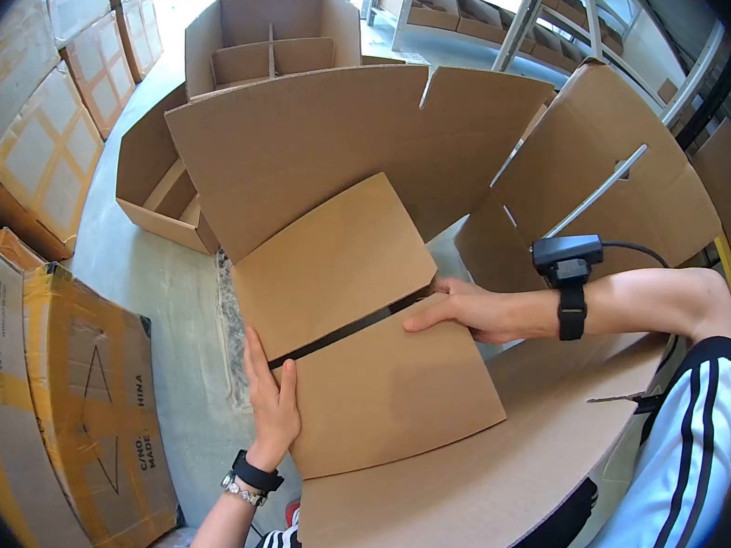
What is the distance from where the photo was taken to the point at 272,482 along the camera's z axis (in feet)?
0.82

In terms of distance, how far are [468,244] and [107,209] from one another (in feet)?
3.54

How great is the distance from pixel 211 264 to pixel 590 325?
2.290 ft

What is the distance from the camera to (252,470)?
0.24 meters

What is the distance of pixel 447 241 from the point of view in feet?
2.31

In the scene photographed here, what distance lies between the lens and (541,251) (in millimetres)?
222

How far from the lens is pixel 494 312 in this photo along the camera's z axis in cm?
23.2

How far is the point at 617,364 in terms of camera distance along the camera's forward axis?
0.18 m

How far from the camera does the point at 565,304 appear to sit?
200 millimetres

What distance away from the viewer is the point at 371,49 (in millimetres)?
1209

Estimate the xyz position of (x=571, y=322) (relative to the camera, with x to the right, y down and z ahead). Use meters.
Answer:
(0.183, 0.043, 0.202)

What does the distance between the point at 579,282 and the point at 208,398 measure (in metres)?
0.64

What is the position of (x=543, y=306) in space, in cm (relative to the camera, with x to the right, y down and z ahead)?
(15.8, 2.9, 21.7)

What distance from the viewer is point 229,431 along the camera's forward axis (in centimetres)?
46.2

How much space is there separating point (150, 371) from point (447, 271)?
2.416 feet

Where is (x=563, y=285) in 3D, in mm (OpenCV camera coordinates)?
(171, 11, 203)

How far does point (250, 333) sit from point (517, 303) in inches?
11.95
